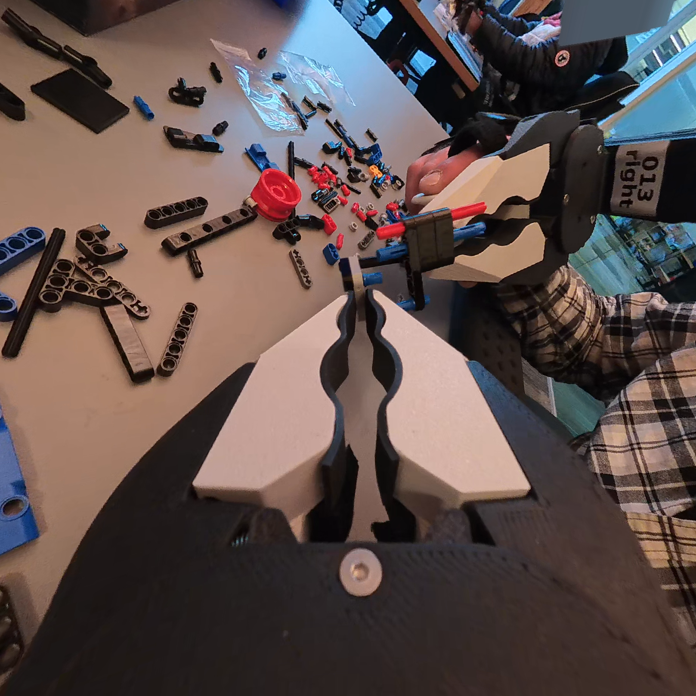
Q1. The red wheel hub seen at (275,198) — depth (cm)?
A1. That's 23 cm.

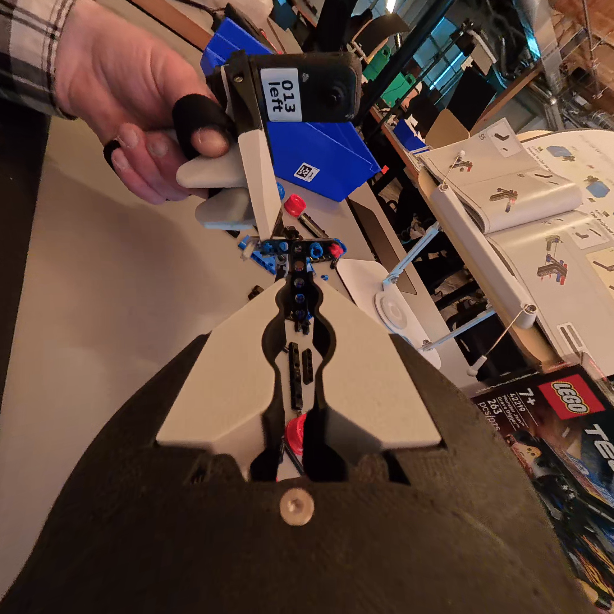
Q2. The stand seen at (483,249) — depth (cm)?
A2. That's 34 cm.

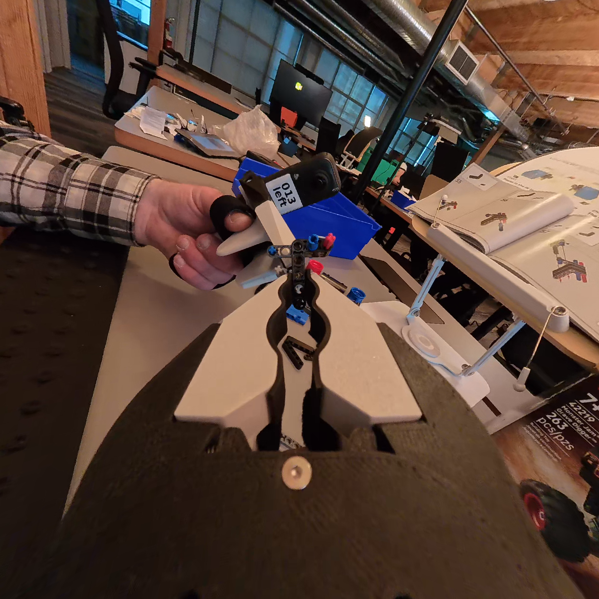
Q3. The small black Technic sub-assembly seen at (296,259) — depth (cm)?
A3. That's 14 cm.

